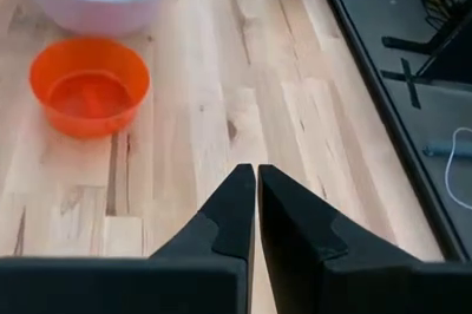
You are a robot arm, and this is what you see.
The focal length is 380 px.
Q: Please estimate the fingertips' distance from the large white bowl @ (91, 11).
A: 0.358 m
